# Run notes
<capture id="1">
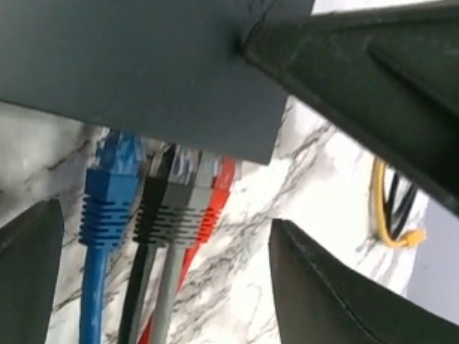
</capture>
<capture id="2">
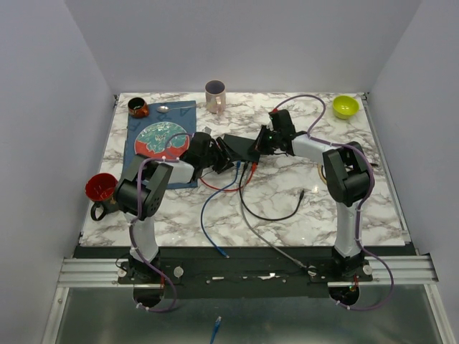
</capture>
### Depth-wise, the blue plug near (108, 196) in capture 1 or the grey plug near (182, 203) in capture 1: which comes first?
the blue plug

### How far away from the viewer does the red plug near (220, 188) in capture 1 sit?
213 millimeters

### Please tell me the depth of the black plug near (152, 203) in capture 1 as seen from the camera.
183 millimeters

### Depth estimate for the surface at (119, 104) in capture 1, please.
138 millimeters

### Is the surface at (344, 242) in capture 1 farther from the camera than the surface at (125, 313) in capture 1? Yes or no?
yes

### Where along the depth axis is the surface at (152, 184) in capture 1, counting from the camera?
183 millimeters

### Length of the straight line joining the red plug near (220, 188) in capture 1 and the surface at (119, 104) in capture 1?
81 millimeters

